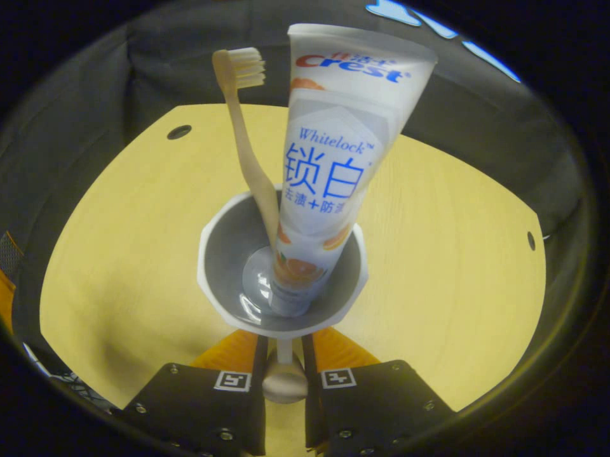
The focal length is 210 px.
d(point (362,382), point (221,140)) (mm): 344
point (401,178) camera depth (mm): 277
distance between point (177,139) and point (205,313) (mm): 314
farthest of point (362,382) and point (221,140): point (221,140)
depth of point (114,239) (mm): 172
camera depth of point (205,313) (mm): 151
distance from camera to point (177,139) (mm): 276
camera range to point (164,187) (mm): 215
